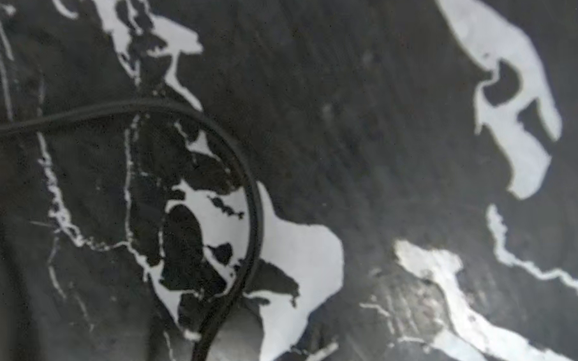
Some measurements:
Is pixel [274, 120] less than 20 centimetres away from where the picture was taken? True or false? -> True
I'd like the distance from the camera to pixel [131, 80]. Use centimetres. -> Roughly 8.1 centimetres
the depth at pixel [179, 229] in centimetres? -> Roughly 8.9 centimetres
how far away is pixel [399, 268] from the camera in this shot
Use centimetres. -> Roughly 9.5 centimetres
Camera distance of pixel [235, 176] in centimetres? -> Roughly 8.8 centimetres
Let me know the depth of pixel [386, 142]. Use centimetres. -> Roughly 8.9 centimetres
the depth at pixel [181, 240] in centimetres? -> Roughly 8.9 centimetres
